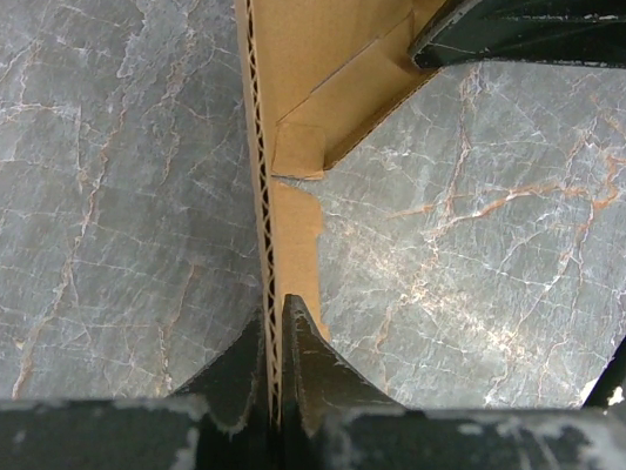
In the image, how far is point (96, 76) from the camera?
8.28 inches

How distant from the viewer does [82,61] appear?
21.0 centimetres

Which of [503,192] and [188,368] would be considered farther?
[503,192]

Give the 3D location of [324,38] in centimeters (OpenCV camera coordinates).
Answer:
(0.4, -7.5, 19.5)

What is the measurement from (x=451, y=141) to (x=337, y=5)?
0.261 ft

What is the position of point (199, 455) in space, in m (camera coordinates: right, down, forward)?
(-0.008, 0.015, 0.034)

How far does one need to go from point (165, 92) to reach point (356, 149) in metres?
0.086

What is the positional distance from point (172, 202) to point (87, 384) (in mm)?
81

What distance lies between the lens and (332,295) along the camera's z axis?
215mm

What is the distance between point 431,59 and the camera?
7.68 inches

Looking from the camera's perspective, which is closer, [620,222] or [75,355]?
[75,355]

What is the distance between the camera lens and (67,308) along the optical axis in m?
0.200

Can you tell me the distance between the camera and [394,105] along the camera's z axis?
222 millimetres

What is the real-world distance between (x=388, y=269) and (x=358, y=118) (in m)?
0.066

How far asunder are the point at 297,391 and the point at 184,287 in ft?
0.449

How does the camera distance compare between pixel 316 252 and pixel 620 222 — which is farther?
pixel 620 222

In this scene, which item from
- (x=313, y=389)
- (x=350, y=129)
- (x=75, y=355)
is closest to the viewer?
(x=313, y=389)

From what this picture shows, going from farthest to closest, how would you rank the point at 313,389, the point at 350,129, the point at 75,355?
the point at 350,129
the point at 75,355
the point at 313,389

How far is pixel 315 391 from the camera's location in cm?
8.0

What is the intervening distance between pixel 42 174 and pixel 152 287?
65 mm

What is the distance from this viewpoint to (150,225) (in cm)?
20.8

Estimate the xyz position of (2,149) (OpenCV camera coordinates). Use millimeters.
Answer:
(-128, -35, 202)

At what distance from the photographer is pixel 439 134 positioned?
0.750 feet
